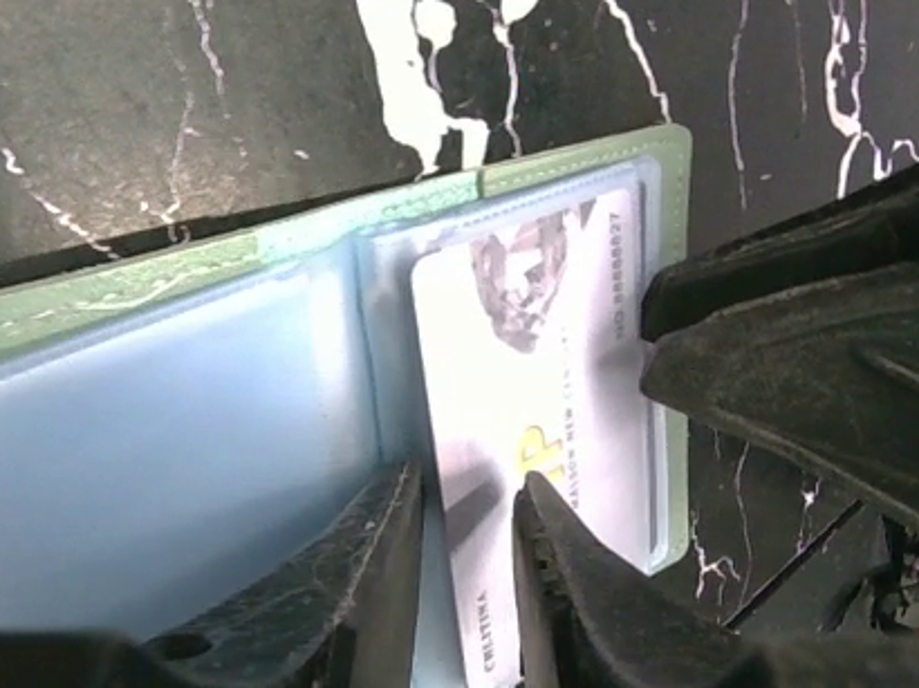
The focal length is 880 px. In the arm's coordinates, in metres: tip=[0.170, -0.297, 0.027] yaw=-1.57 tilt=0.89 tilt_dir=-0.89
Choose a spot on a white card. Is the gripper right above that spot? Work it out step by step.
White card: pixel (548, 377)
Going straight down, the gripper lands at: (451, 485)
Offset right in the image ≈ 0.021 m
Offset up in the image ≈ 0.015 m
Image right, in the arm's axes = (cos(yaw), sin(yaw)) = (cos(-1.57), sin(-1.57)) = (0.001, -1.000)
Image up, in the arm's axes = (-sin(yaw), cos(yaw)) = (1.000, 0.001)
Move = offset right · image right + offset up · image up = 0.021 · (0.001, -1.000) + 0.015 · (1.000, 0.001) = (0.015, -0.021) m
Target = tip + move = (0.170, -0.297) + (0.015, -0.021) = (0.185, -0.318) m
Length of the move = √(0.015² + (-0.021)²) = 0.026 m
Lined up (within 0.02 m)? 0.026 ≥ 0.02, so no
